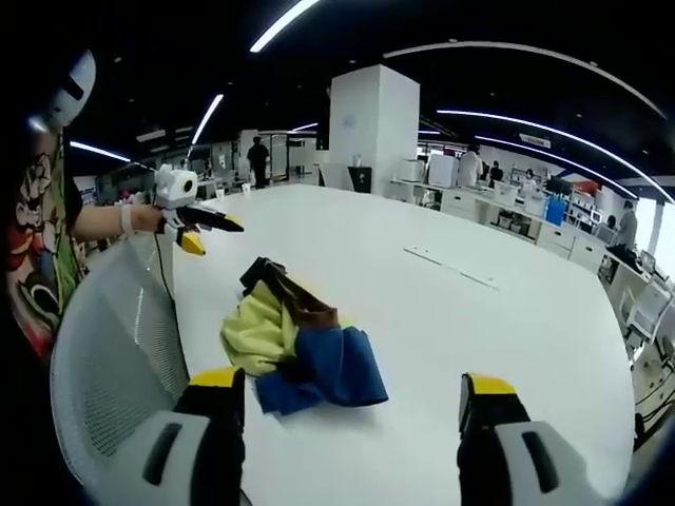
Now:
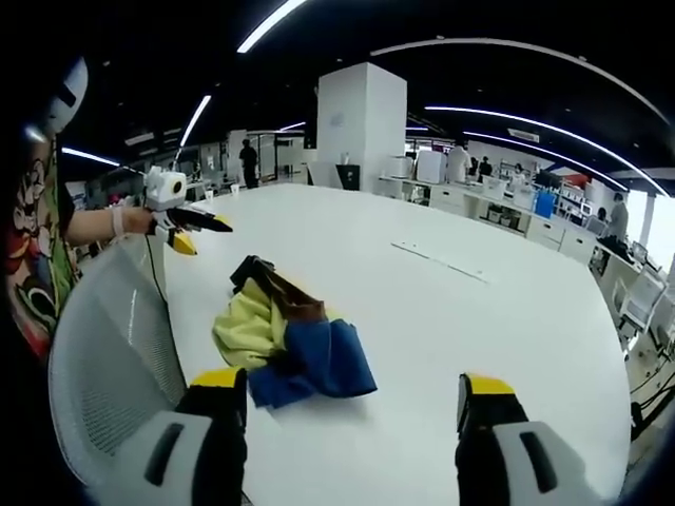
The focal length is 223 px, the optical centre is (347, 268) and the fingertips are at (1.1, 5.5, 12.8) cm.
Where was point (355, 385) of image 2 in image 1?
[366, 394]
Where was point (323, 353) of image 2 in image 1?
[334, 361]
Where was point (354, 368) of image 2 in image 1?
[366, 377]
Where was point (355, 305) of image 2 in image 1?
[367, 310]
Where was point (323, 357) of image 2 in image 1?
[335, 365]
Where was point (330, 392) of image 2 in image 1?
[340, 400]
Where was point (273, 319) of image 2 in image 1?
[284, 324]
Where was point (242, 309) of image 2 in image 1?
[251, 312]
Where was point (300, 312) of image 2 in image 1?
[312, 318]
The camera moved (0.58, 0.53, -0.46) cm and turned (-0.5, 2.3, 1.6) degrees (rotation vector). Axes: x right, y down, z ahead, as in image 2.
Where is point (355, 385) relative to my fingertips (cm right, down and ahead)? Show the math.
Match in image 1: (366, 394)
Lens distortion: too large to triangulate
Estimated depth: about 19.5 cm
Right of the camera: about 0.8 cm
Down from the camera: about 11.3 cm
From the fingertips = (right, down, depth) - fingertips = (0.8, 11.3, 19.5) - (1.1, 5.5, 12.8) = (-0.3, 5.8, 6.7) cm
Between the fingers? no
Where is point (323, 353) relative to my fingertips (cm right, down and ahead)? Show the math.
Match in image 1: (334, 361)
Lens distortion: small
Corrected for the turn = (334, 361) rotated by (0.5, -2.3, -1.6) degrees = (328, 359)
Parallax in y = 359 - 353 = 6 px, too small to triangulate
Estimated depth: about 21.0 cm
Right of the camera: about -2.4 cm
Down from the camera: about 8.5 cm
From the fingertips = (right, down, depth) - fingertips = (-2.4, 8.5, 21.0) - (1.1, 5.5, 12.8) = (-3.5, 3.0, 8.2) cm
Between the fingers? no
